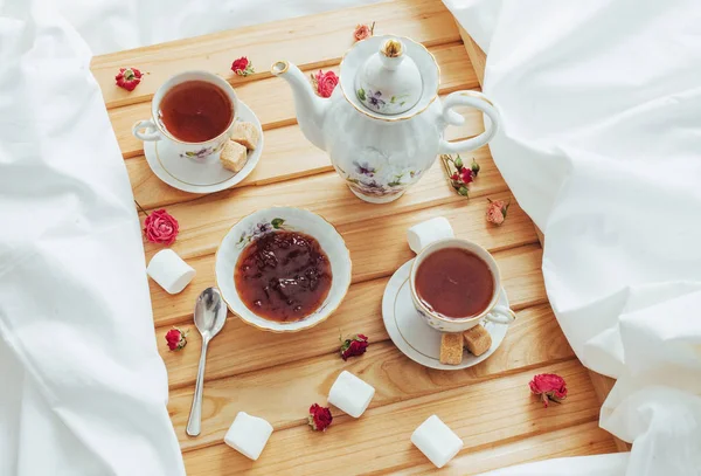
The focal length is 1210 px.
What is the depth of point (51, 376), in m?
1.091
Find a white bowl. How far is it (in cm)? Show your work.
Position in the image: (271, 226)
Opposite edges: (216, 260), (349, 264)
Size in the image = √((349 − 216)² + (264 − 260)²) = 133 px
Actual size ≈ 12.6 cm
Distance = focal length × actual size ÷ size in the image = 1210 × 12.6 ÷ 133 = 114.6 cm
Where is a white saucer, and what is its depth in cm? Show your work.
Position in the image: (421, 331)
Opposite edges: (382, 303), (486, 358)
Size in the image = √((486 − 382)² + (358 − 303)²) = 118 px
Actual size ≈ 11.1 cm
Distance = focal length × actual size ÷ size in the image = 1210 × 11.1 ÷ 118 = 113.8 cm
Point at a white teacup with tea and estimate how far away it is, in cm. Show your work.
Position in the image: (191, 115)
Opposite edges: (137, 137), (236, 97)
Size in the image = √((236 − 137)² + (137 − 97)²) = 107 px
Actual size ≈ 10.6 cm
Distance = focal length × actual size ÷ size in the image = 1210 × 10.6 ÷ 107 = 119.9 cm
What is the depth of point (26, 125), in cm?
118.9
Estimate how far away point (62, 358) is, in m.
1.097
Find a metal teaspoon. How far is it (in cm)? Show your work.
Position in the image: (207, 330)
Opposite edges: (192, 435), (214, 288)
Size in the image = √((214 − 192)² + (435 − 288)²) = 149 px
Actual size ≈ 14.1 cm
Distance = focal length × actual size ÷ size in the image = 1210 × 14.1 ÷ 149 = 114.5 cm
